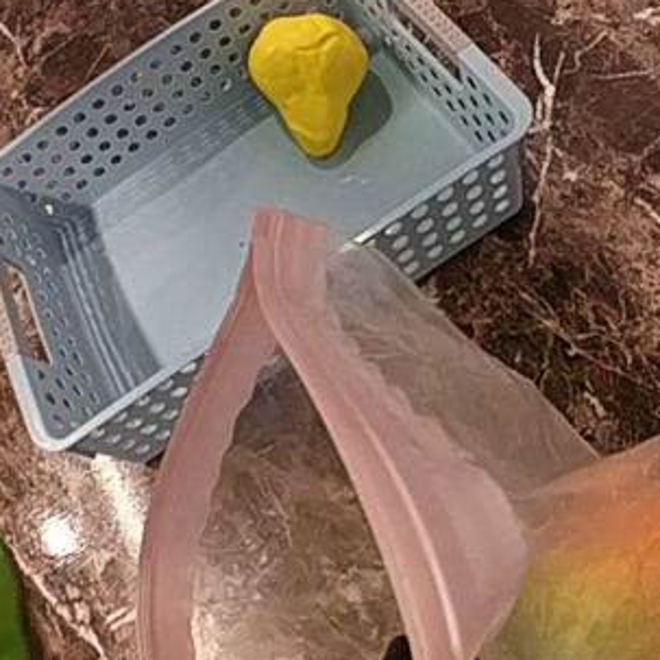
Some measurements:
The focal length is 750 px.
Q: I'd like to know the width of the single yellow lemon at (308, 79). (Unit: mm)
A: Roughly 68 millimetres
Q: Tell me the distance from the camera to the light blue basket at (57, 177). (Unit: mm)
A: Roughly 447 millimetres
